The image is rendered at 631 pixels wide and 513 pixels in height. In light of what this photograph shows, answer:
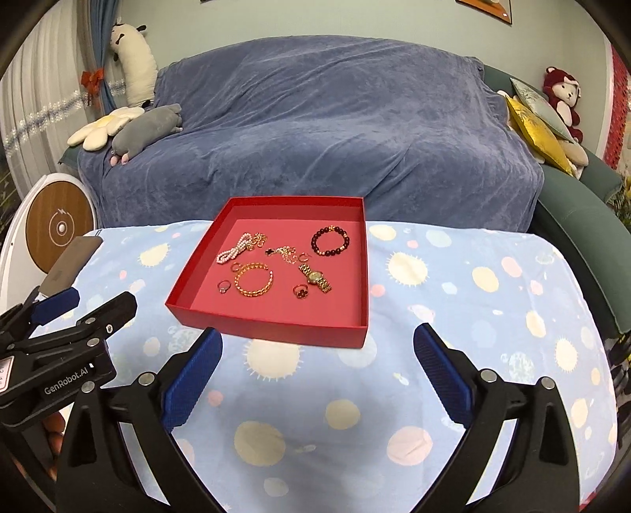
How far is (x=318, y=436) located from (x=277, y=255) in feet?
0.862

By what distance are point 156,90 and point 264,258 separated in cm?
166.4

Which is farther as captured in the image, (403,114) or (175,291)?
(403,114)

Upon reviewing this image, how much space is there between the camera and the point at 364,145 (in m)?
0.757

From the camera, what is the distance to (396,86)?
0.937 meters

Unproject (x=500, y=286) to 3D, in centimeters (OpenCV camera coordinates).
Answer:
(29.7, 4.8, 30.6)

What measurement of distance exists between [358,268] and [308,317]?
0.345 feet

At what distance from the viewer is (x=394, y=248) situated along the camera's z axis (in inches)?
15.04

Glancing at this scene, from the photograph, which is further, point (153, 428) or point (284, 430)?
point (284, 430)

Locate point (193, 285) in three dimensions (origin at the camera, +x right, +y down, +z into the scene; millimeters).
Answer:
(-175, 43, 317)

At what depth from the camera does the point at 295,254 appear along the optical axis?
1.226 ft

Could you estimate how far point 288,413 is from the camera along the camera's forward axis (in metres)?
0.210

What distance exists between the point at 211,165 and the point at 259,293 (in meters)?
0.683

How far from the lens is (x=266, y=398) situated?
22.2cm

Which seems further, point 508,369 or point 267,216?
point 267,216

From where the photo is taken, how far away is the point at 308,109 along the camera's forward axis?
969mm

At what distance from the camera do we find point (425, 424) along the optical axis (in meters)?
0.188

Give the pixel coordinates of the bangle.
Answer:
(253, 281)
